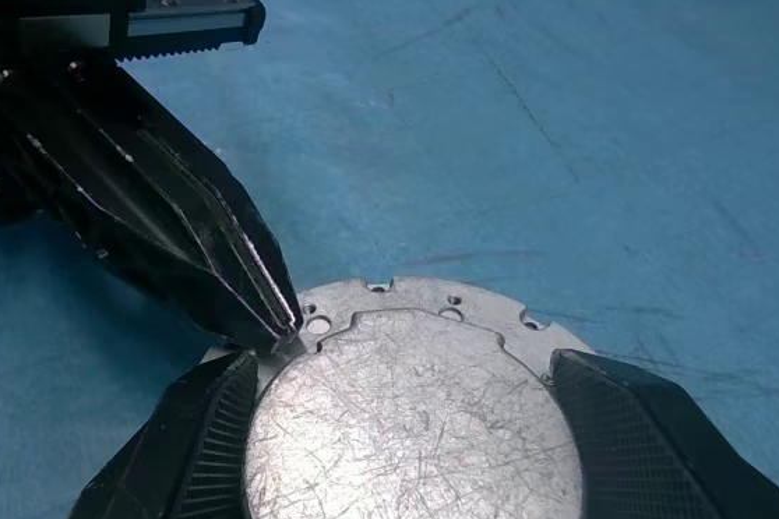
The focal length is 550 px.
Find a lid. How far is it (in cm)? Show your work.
Pixel: (412, 469)
Opposite edges: (245, 476), (580, 476)
Apparent size = 580 − 245 = 335 px
Physical size ≈ 5.3 cm
Distance from the camera = focal length × physical size / apparent size = 550 × 5.3 / 335 = 8.7 cm
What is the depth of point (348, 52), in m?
0.211
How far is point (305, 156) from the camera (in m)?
0.178
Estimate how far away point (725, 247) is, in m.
0.173
